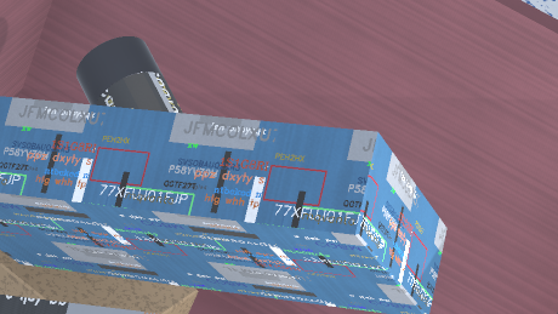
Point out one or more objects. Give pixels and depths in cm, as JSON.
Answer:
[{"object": "box", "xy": [186, 199], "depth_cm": 64.5}]

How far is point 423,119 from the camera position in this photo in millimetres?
836

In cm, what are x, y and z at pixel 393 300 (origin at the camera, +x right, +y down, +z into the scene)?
(4.2, 5.3, 68.8)

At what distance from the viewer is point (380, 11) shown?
81.9 cm

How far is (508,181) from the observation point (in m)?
0.835

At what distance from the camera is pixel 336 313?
2.965 feet

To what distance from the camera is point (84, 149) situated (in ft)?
2.185

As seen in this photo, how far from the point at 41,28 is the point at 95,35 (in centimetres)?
2.8

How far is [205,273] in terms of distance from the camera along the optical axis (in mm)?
714

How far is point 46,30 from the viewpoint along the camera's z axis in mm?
889

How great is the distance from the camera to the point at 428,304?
27.61 inches

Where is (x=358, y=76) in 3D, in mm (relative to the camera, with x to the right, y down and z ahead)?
(36, -36, 838)
